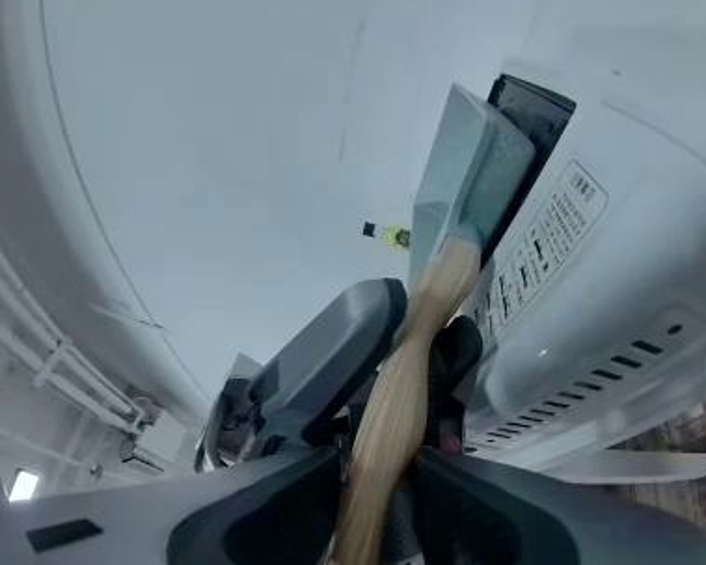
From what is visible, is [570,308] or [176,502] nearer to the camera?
[176,502]

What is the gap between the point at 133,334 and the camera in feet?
5.57

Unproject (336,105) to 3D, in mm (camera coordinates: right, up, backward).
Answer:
(-42, 399, -590)

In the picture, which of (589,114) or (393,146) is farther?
(393,146)

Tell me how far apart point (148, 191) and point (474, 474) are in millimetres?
1164

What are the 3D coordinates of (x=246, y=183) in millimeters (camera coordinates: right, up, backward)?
(-304, 286, -777)

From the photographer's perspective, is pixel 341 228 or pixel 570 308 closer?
pixel 570 308

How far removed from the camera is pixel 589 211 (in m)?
0.09

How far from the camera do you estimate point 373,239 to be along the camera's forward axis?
2.655 ft

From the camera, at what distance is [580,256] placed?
0.293 feet

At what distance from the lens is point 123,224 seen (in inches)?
39.55

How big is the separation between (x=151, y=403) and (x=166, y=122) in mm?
3494

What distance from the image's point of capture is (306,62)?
0.54 metres

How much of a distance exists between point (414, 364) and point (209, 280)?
1.18 meters

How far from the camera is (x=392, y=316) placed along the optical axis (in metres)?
0.10

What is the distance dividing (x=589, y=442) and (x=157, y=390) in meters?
3.38

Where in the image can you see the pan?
(457,181)

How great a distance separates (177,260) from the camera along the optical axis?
3.510 ft
